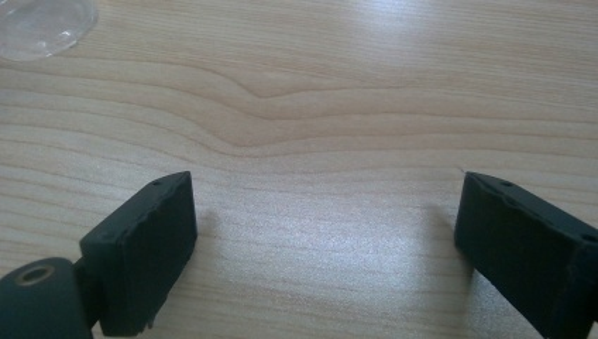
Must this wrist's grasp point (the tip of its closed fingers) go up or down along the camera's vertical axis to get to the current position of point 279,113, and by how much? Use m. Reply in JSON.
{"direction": "up", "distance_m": 0.029}

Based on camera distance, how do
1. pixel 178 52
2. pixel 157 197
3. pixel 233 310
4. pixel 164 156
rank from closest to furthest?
pixel 157 197 → pixel 233 310 → pixel 164 156 → pixel 178 52

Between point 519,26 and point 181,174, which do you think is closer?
point 181,174

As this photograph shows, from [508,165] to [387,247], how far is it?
0.058 metres

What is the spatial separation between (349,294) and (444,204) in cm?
4.7

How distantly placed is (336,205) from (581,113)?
0.364 ft

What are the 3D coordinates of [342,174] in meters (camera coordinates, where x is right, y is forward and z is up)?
(0.016, 0.113, -0.002)

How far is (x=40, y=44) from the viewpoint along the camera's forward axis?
144mm

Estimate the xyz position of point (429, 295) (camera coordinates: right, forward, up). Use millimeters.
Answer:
(40, 94, -39)

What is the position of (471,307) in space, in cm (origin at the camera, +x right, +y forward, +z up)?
(5.2, 9.2, -4.2)

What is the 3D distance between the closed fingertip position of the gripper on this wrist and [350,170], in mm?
12

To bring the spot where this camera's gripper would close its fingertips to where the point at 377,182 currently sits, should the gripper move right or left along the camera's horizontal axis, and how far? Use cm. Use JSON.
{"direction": "right", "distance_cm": 2.0}

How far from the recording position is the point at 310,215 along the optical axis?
0.345ft

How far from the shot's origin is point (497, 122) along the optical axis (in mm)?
124

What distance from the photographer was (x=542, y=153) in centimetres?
11.7

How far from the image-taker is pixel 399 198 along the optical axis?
108mm

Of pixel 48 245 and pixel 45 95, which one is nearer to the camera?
pixel 48 245

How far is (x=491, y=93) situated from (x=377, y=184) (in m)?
0.069

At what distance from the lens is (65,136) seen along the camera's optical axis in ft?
0.394

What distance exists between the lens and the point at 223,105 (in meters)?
0.127

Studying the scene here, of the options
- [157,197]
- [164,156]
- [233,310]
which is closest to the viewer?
[157,197]

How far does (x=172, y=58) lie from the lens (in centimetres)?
14.0

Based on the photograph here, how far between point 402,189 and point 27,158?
14.1cm

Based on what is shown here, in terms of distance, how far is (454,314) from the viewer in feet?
0.299

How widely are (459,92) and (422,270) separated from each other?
7.9 centimetres

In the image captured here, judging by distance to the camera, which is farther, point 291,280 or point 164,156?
point 164,156

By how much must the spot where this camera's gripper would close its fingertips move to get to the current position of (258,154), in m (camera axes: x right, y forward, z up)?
(-0.024, 0.004, 0.012)
